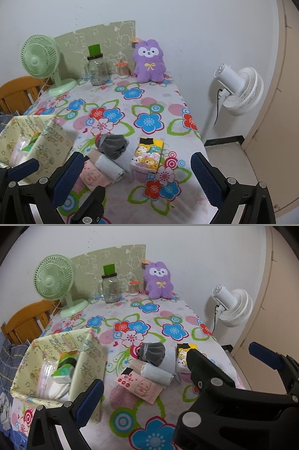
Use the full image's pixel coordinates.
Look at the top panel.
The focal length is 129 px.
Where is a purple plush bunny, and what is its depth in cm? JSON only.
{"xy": [148, 63], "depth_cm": 51.0}
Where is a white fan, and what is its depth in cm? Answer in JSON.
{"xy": [241, 90], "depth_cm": 47.2}
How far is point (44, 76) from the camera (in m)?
0.46
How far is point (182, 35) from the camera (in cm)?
53.1
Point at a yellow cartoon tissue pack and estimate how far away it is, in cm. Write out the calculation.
Location: (148, 155)
Edges: (134, 152), (160, 158)
Size in the image = √((160 − 134)² + (158 − 152)²) = 27 px
Actual size ≈ 5.1 cm
Distance = focal length × actual size / size in the image = 129 × 5.1 / 27 = 24.4 cm
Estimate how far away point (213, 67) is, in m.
0.62
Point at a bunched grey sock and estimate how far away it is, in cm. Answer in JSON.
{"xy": [114, 143], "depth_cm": 25.3}
